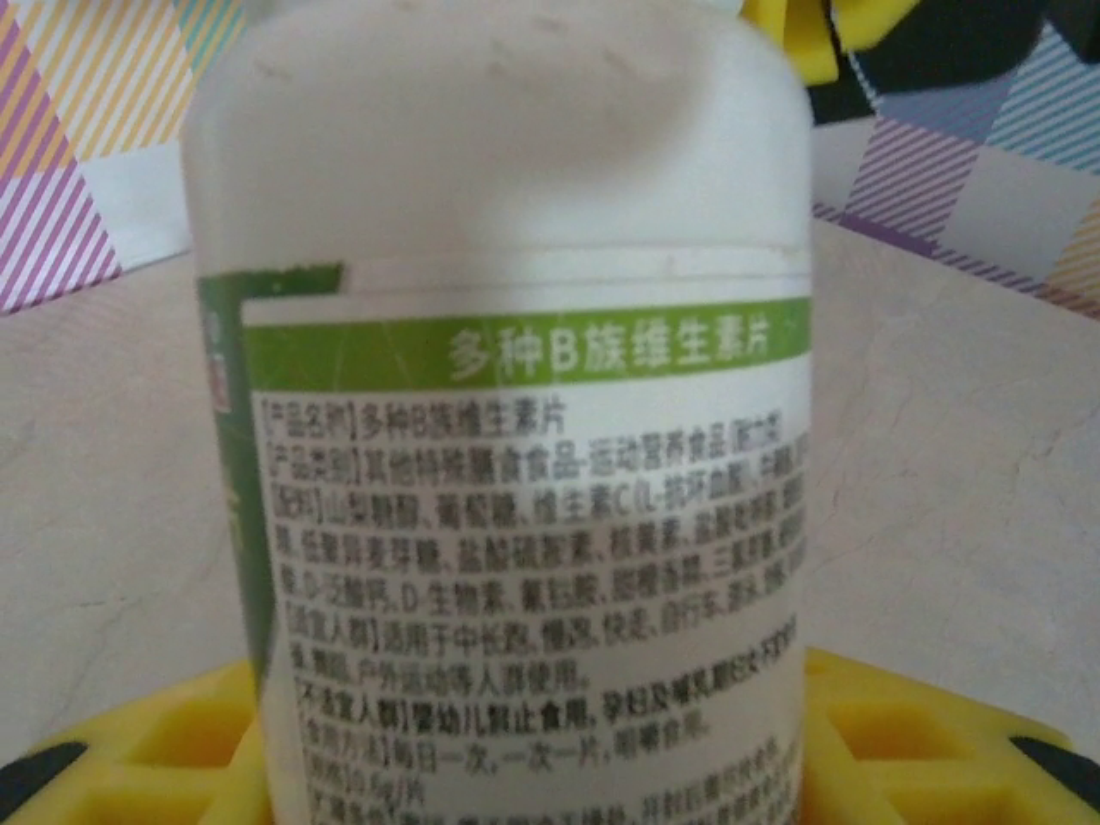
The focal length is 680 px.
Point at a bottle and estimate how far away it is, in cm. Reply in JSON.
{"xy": [502, 231], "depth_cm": 4.6}
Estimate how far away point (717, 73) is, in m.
0.048
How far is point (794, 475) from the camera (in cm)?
5.6
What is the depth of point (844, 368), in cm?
43.1
